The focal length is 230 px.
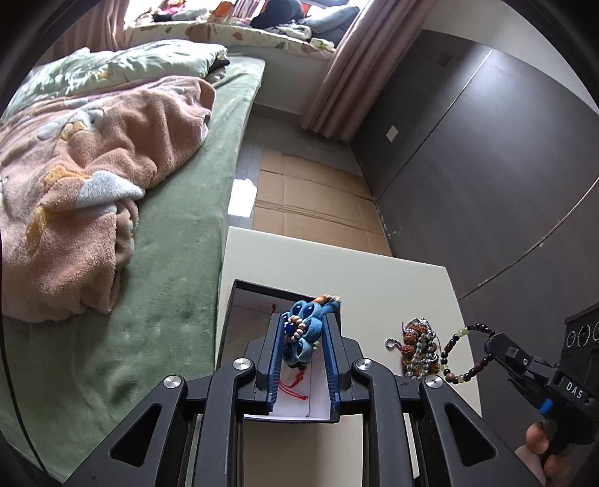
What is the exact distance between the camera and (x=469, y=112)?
639 millimetres

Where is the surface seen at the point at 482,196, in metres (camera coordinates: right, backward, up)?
(0.665, -0.629, 0.236)

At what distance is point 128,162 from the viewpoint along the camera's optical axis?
22.1 centimetres

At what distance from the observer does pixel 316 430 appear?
0.631ft

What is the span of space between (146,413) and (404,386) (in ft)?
0.293

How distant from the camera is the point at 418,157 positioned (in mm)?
963

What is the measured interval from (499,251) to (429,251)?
1.103 ft

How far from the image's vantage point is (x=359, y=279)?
0.327m

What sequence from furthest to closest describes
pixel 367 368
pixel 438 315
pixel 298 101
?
pixel 298 101
pixel 438 315
pixel 367 368

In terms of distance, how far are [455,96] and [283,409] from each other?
128.7 centimetres

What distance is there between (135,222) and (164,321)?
4.99 inches

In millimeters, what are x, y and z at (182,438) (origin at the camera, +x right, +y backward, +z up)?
(-37, -49, -56)

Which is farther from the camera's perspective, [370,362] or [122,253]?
[122,253]

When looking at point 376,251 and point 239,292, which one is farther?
point 376,251

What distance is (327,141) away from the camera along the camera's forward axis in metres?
1.539

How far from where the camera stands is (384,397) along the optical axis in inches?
2.38

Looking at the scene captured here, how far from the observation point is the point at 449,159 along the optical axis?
2.554 ft

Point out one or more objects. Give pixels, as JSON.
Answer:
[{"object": "blue knotted bracelet", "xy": [301, 333]}]
